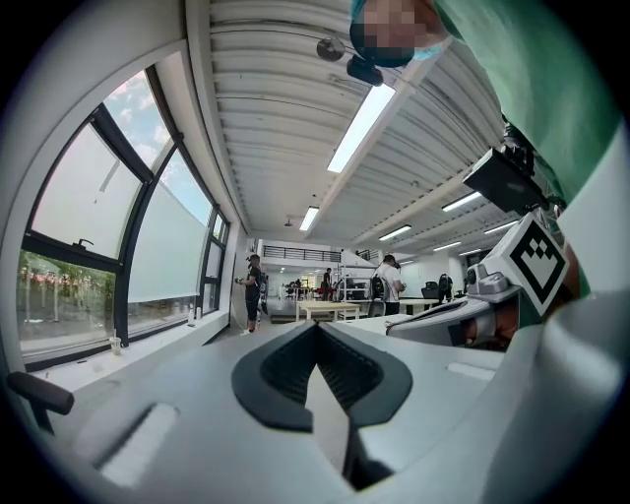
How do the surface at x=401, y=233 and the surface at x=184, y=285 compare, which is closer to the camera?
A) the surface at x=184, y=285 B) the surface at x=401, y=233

A

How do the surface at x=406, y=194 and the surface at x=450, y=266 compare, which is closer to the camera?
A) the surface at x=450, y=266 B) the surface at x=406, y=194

B

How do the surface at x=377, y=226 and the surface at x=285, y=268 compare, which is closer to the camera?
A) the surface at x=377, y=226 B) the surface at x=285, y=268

A

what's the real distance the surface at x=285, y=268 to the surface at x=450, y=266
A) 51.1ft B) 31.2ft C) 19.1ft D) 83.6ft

C

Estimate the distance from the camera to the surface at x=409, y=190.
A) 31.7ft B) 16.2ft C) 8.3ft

C

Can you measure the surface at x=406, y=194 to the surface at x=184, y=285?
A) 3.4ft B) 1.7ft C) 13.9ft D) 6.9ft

C

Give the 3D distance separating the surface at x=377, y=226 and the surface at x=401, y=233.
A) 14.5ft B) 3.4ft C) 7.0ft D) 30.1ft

B

